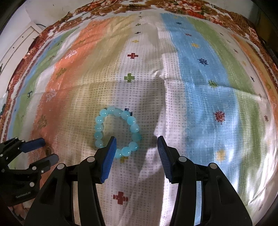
Tell me how far into the scene the surface at (163, 75) sits, measured from the camera. No need to be exact. Write numbers in words. Six inches.
What's the difference between how far the surface at (65, 57) is and how far the surface at (62, 121) is from the camera? No need to be exact. Write numbers in words. Three inches.
Compute the norm of the vector from the surface at (153, 170) to the surface at (201, 37). No need to be exact. Write numbers in words. Fourteen inches.
Is the surface at (153, 170) further away from the camera than the surface at (118, 109)? Return a boolean. False
How far into the scene is the surface at (201, 37), counting from the camera? No need to be exact. Write numbers in words. Eight inches.
Give me the range from the camera to the surface at (107, 126). No need to be exact. Write numbers in words. Six inches.
Please give distance of the surface at (118, 109) from the surface at (65, 57). No need to be exact. Write numbers in words. Ten inches.
Please estimate how far the surface at (62, 121) lies from the surface at (107, 126). No need to be exact. Write numbers in words. Four inches.
